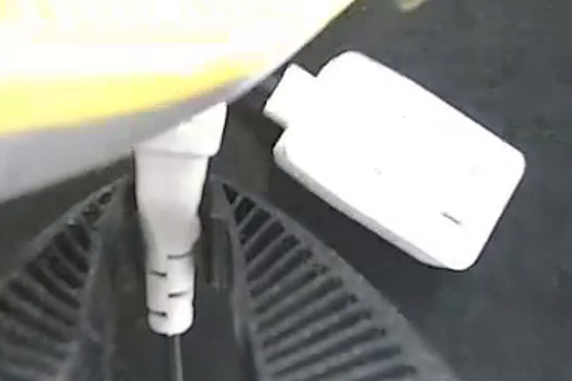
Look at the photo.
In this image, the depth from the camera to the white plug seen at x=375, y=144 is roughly 15.1 cm.
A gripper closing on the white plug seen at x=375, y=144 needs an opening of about 3.2 cm.
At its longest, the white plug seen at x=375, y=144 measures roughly 5.5 cm.
